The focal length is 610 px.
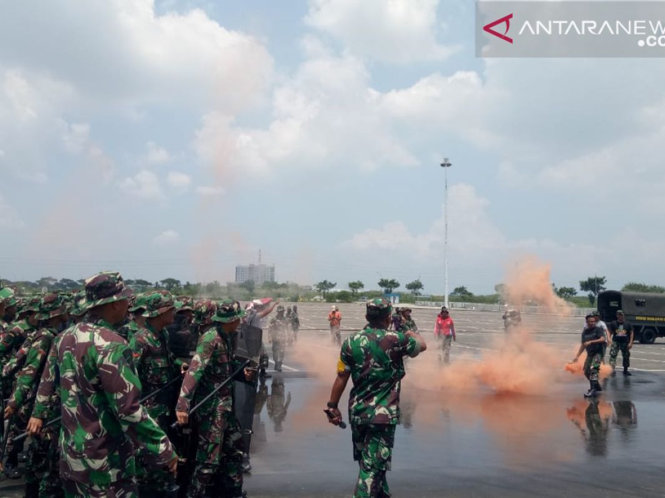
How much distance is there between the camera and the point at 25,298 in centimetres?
844

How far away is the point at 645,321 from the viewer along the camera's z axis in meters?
30.5

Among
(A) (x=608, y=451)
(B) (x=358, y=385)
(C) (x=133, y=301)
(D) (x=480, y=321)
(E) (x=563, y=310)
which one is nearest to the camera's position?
(B) (x=358, y=385)

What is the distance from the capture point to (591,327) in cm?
1310

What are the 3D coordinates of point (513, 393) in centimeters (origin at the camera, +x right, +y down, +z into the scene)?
(396, 315, 1328)

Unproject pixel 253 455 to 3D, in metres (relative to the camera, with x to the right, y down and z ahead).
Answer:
(-1.01, 2.66, 7.84)

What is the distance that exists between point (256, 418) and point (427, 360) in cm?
938

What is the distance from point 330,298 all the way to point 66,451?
71759 millimetres

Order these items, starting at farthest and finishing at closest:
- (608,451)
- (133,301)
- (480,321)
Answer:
(480,321), (608,451), (133,301)

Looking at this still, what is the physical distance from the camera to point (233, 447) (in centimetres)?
569

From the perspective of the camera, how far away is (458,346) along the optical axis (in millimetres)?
24934

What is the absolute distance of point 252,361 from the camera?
6.01m

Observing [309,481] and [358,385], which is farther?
[309,481]

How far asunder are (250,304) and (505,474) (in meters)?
6.68

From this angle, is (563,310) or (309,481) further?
(563,310)

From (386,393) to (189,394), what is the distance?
168cm

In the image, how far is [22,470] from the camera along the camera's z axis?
693 centimetres

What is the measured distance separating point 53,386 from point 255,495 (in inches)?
105

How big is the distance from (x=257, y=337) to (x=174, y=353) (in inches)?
35.9

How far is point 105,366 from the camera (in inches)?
135

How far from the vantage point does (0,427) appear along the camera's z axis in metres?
4.37

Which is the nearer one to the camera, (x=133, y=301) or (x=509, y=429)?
(x=133, y=301)

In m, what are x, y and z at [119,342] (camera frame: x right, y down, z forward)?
(-1.24, 0.54, 3.55)
